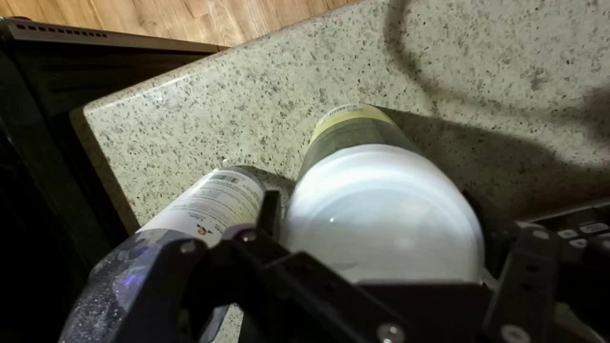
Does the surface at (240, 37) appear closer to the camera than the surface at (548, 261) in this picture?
No.
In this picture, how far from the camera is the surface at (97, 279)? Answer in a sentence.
In this image, the depth of the surface at (97, 279) is roughly 186 mm.
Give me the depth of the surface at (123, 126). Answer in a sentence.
In camera coordinates, the surface at (123, 126) has a depth of 358 mm.
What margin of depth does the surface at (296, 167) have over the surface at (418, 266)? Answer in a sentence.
Along the optical axis, the surface at (296, 167) is offset behind the surface at (418, 266) by 220 mm.
